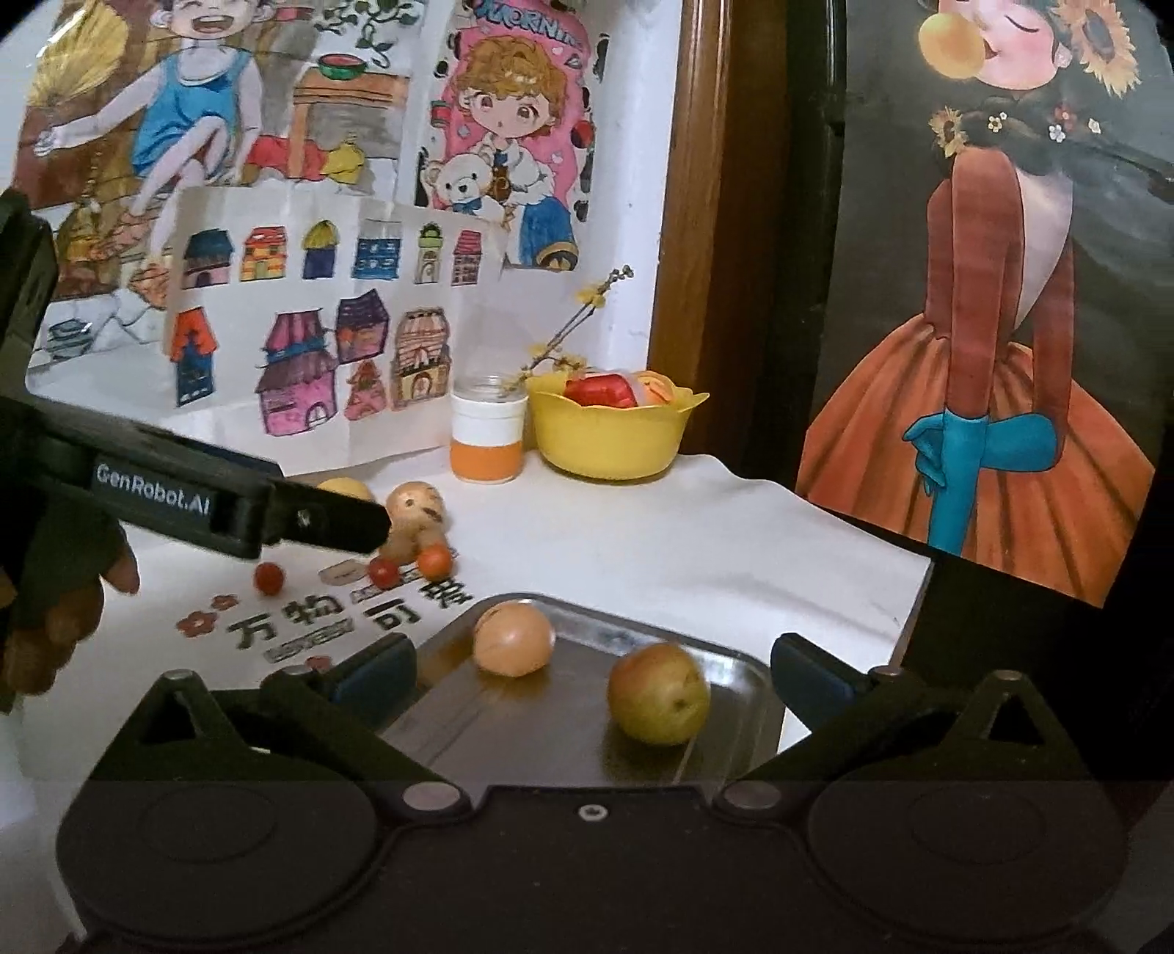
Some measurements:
Is the pale orange fruit at (x=512, y=639) broader than 0.08 m?
A. Yes
B. No
Answer: B
If the robot picked up the white-and-orange jar, which horizontal direction would it need to carry it to reach the metal tray at (x=742, y=665)?
A. left
B. right
Answer: B
For reaching the yellow bowl at (x=613, y=437), does the metal tray at (x=742, y=665) go up or down in the picture?
A. down
B. up
Answer: B
Which direction in the image, down or up, should the white-and-orange jar be moved toward the yellow-green fruit at (x=659, y=694)?
A. up
B. down
Answer: B
Which way along the image's horizontal axis does the metal tray at (x=742, y=665) need to go to meet the pale orange fruit at (x=512, y=639)? Pick left or right.
A. left
B. right
Answer: A
Should the yellow bowl at (x=613, y=437) go down or up in the frame in order to reach the pale orange fruit at (x=512, y=639)?
A. up
B. down
Answer: B
The yellow bowl at (x=613, y=437) is the goal; which way does the metal tray at (x=742, y=665) move relative to the camera: farther or closer?
A. closer
B. farther
Answer: B
To be at the pale orange fruit at (x=512, y=639), must the yellow bowl at (x=613, y=437) go farther from the camera or closer to it?
A. closer
B. farther
Answer: A
